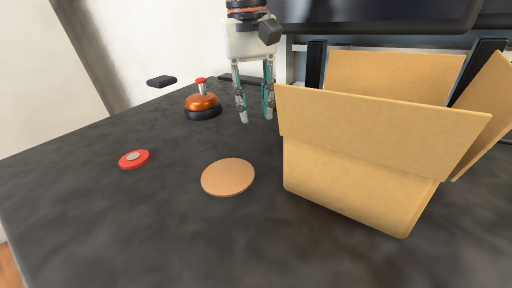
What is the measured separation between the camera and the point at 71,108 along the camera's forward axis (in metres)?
1.199

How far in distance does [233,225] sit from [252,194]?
56 millimetres

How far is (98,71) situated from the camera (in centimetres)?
157.3

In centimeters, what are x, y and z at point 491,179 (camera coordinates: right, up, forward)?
(34.2, -5.2, 29.7)

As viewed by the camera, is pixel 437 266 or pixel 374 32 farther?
pixel 374 32

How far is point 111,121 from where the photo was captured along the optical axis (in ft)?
1.836

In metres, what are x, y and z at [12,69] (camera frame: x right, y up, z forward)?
(-1.166, 0.357, 0.981)

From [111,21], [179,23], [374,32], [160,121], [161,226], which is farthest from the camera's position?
[111,21]

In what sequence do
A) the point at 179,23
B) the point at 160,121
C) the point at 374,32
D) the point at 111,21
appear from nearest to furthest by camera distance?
1. the point at 374,32
2. the point at 160,121
3. the point at 179,23
4. the point at 111,21

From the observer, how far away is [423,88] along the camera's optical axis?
0.268 m

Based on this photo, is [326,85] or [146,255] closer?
[146,255]

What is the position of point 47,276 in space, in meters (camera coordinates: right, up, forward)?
(-0.236, -0.150, 0.231)

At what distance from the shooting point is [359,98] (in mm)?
166

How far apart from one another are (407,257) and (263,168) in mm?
216

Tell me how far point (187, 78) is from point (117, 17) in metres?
0.526

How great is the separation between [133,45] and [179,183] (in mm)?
1116

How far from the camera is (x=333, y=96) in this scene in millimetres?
178

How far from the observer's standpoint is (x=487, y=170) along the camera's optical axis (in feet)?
1.024

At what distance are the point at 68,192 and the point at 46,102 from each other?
1.162m

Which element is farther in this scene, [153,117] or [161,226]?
[153,117]

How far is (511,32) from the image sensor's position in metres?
0.373

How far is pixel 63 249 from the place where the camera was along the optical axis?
257 millimetres

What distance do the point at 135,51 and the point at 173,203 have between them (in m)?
1.154
